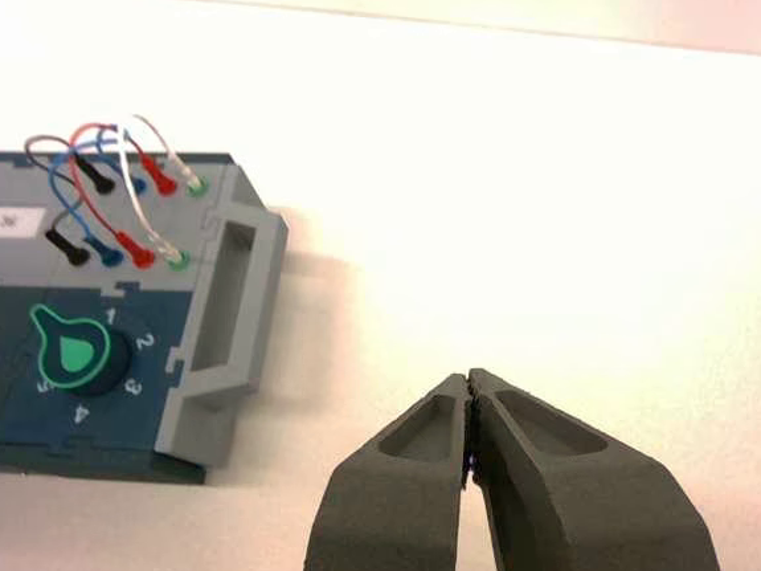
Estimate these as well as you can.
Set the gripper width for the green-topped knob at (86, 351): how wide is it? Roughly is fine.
5 centimetres
